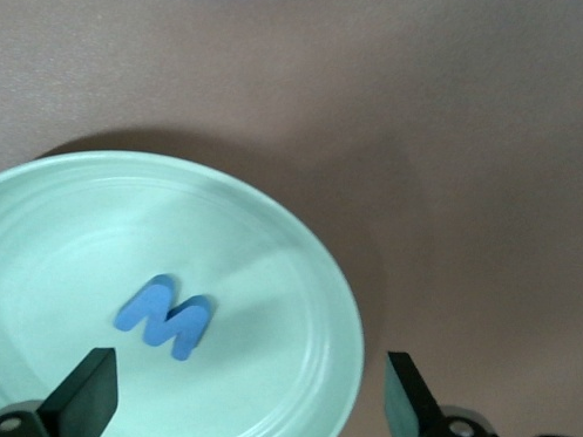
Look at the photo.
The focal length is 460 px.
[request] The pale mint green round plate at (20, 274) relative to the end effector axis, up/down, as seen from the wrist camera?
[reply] 2.7 centimeters up
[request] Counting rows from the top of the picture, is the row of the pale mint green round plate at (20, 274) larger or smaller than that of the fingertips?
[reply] smaller
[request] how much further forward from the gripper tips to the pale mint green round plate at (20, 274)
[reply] about 3.9 centimeters
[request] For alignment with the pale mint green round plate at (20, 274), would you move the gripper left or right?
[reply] left
